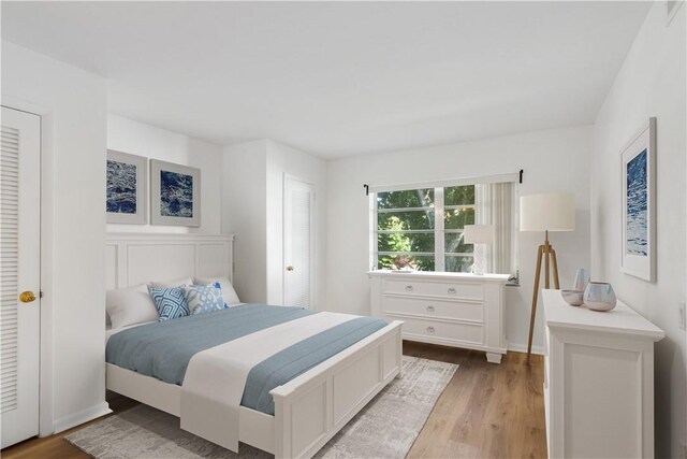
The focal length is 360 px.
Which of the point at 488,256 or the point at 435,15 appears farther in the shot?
the point at 488,256

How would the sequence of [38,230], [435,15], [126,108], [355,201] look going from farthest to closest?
1. [355,201]
2. [126,108]
3. [38,230]
4. [435,15]

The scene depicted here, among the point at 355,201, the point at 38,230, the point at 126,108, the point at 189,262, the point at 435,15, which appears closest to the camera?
the point at 435,15

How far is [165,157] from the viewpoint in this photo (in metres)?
3.83

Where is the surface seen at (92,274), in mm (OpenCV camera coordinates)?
(-1786, 321, 2535)

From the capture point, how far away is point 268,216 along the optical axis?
13.7 ft

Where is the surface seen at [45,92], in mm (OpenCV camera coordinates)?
(-1925, -881, 2299)

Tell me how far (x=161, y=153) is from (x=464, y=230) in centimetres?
341

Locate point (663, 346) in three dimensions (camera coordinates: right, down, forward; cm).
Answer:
(148, 54, 164)

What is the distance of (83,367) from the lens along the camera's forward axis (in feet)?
8.14

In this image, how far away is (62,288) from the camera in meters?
2.37

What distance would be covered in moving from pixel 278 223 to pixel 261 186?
0.48m

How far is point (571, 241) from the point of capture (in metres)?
3.73

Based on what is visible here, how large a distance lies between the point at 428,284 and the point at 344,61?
2.54 meters

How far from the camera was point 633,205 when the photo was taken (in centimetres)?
201

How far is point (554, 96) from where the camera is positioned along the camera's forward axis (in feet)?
9.66

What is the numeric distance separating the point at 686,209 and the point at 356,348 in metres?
1.87

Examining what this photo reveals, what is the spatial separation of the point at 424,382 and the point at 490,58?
2607mm

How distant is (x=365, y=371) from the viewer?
2615 millimetres

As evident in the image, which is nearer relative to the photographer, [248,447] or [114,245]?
[248,447]

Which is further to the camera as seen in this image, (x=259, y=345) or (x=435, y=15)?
(x=259, y=345)

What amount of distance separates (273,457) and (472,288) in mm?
2535

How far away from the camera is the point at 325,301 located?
524cm
